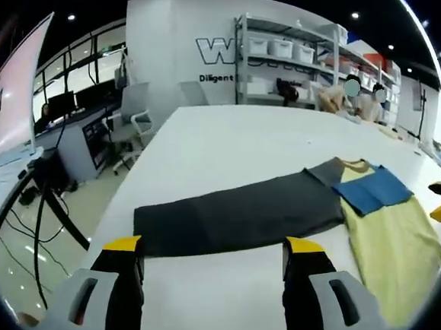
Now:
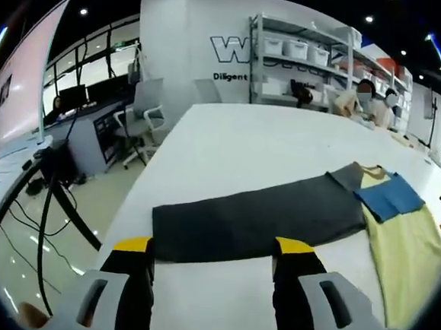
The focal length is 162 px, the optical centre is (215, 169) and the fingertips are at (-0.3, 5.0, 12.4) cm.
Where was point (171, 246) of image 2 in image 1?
[157, 245]
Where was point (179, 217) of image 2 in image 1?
[159, 216]
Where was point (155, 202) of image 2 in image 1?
[138, 204]
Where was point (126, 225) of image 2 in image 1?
[111, 227]
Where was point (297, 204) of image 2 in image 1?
[271, 201]
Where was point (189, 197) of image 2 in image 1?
[168, 198]
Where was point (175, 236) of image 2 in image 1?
[156, 234]
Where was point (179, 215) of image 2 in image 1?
[159, 215]
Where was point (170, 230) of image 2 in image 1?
[151, 229]
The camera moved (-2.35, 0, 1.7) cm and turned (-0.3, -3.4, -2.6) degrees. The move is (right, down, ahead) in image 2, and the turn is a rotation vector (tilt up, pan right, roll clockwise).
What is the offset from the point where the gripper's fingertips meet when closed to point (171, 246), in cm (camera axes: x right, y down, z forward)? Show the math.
Same point in image 1: (157, 245)
Lens distortion: too large to triangulate
Estimated depth ~ 16.4 cm
Right of the camera ~ -5.0 cm
Down from the camera ~ 8.8 cm
From the fingertips = (right, down, depth) - fingertips = (-5.0, 8.8, 16.4) - (-0.3, 5.0, 12.4) = (-4.7, 3.8, 4.0) cm
If I closed now, would that point be between the fingertips? no
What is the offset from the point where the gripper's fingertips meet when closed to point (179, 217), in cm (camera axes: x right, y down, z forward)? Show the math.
Same point in image 1: (159, 216)
Lens distortion: too large to triangulate
Estimated depth ~ 20.1 cm
Right of the camera ~ -4.7 cm
Down from the camera ~ 6.3 cm
From the fingertips = (right, down, depth) - fingertips = (-4.7, 6.3, 20.1) - (-0.3, 5.0, 12.4) = (-4.4, 1.3, 7.7) cm
If I closed now, would that point be between the fingertips? no
